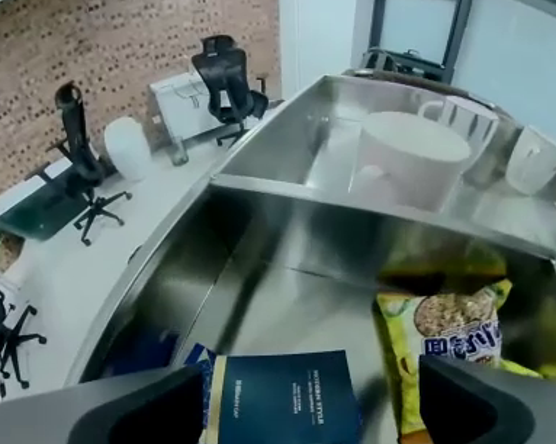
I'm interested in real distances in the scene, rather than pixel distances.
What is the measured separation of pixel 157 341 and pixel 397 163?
0.622 feet

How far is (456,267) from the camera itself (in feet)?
0.365

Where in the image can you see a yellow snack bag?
[449,335]

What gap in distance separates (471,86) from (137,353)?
2.628 meters

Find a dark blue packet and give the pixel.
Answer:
(282, 399)

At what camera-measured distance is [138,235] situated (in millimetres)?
1733

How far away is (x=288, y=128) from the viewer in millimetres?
244

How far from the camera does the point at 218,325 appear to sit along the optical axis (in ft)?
0.490

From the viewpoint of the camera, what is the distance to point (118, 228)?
1817 millimetres

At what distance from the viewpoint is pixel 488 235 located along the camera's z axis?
0.094 meters

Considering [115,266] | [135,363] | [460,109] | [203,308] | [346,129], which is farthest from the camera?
[115,266]

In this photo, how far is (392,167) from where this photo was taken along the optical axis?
5.08 inches

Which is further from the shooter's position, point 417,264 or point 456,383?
point 417,264

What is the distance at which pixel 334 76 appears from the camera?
0.344 meters

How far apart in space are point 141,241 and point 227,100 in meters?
1.530

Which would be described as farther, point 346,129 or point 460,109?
point 346,129

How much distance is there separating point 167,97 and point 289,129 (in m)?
2.578

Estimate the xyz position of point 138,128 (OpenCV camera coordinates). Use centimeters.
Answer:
(-150.9, -103.5, 220.0)

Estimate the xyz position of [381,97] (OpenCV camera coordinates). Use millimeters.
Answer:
(166, -218, 332)
